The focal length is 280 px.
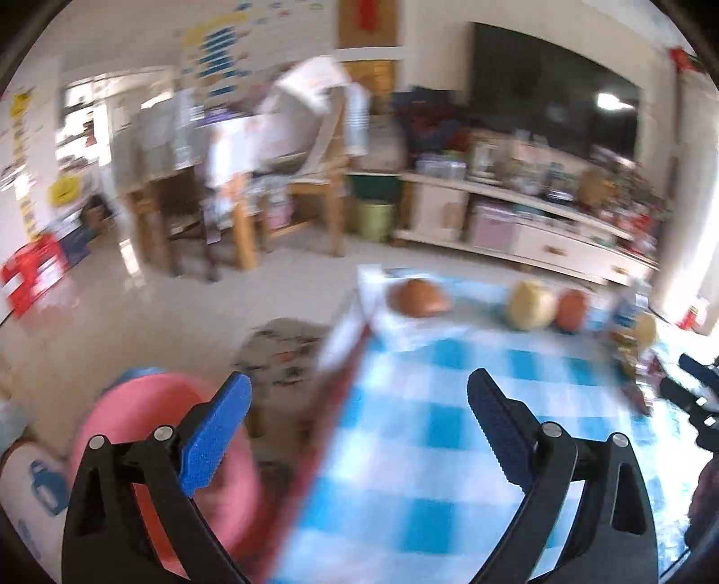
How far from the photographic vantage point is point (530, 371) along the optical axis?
318 mm

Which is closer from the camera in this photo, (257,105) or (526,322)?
(526,322)

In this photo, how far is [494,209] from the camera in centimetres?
124.2

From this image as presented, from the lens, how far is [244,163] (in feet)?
3.494

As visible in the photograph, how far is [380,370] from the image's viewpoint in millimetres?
323

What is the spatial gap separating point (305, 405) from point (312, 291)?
0.785m

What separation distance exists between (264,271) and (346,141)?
76.3 cm

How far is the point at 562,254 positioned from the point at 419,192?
891 millimetres

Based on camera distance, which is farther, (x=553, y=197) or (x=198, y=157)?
(x=553, y=197)

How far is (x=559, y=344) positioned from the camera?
355 mm

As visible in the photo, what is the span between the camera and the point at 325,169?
1213mm

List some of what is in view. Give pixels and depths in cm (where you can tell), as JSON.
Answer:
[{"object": "pink bin", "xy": [148, 431]}, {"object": "wrappers", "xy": [634, 369]}, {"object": "patterned mat", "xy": [283, 351], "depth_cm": 59.6}]

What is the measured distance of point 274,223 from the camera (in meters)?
1.628

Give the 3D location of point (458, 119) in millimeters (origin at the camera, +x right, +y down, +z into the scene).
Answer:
(529, -966, 1211)

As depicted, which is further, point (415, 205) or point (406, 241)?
point (406, 241)

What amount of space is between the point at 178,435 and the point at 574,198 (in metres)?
1.899

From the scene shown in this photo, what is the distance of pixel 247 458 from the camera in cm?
20.6

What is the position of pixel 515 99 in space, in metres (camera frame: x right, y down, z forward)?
(0.864, -1.108, 1.074)
